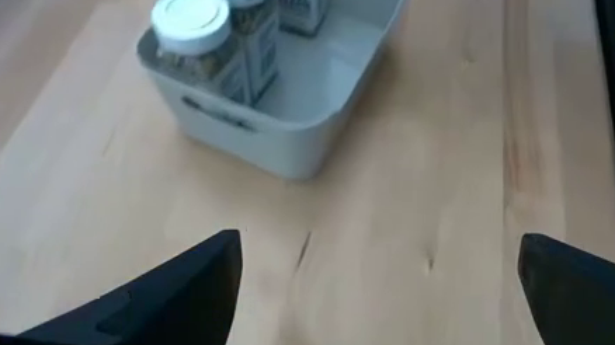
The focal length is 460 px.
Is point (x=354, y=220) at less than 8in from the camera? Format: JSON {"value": false}
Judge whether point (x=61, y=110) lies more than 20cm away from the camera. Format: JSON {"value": true}
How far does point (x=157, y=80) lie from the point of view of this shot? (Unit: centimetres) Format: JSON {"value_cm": 29.5}
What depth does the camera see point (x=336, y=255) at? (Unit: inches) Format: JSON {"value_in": 12.4}
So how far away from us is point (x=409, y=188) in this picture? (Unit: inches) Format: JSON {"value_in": 13.4}
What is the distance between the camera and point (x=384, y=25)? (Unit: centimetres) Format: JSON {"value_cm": 40.8}
